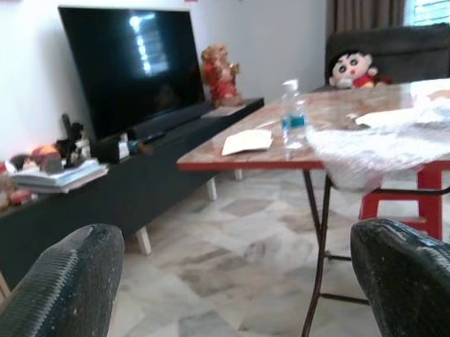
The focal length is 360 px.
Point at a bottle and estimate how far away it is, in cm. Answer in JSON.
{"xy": [293, 100], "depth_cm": 74.3}
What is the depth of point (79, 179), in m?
1.30
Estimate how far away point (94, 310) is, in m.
0.08
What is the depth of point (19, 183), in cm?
135.5
